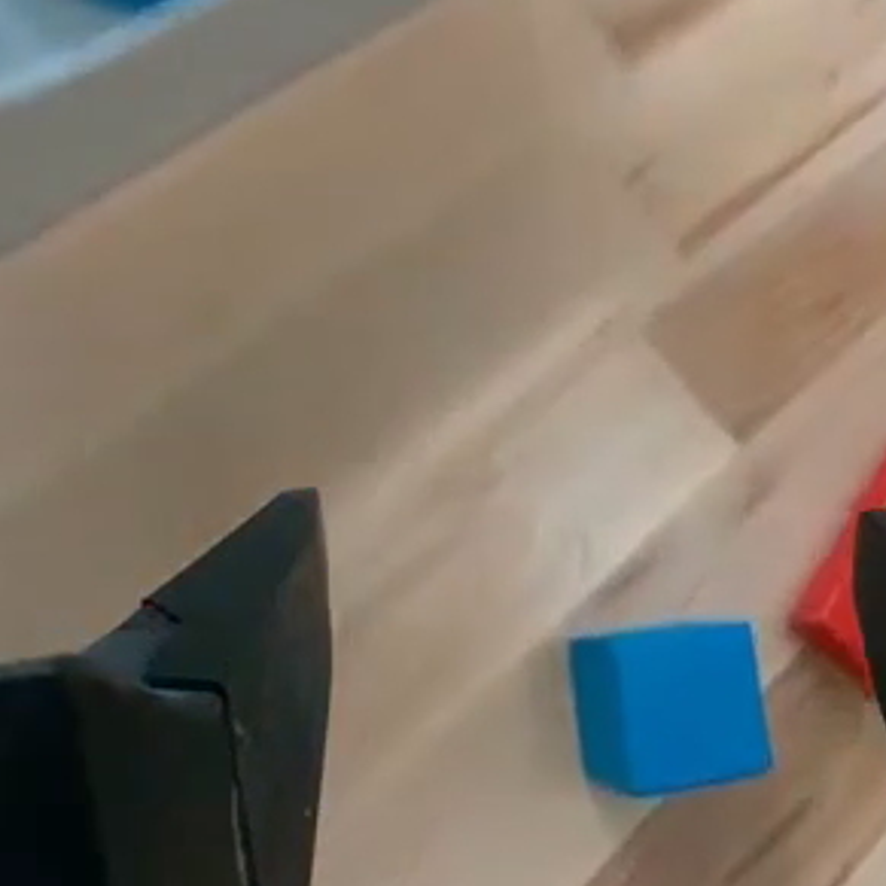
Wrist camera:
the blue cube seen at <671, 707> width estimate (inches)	1.5
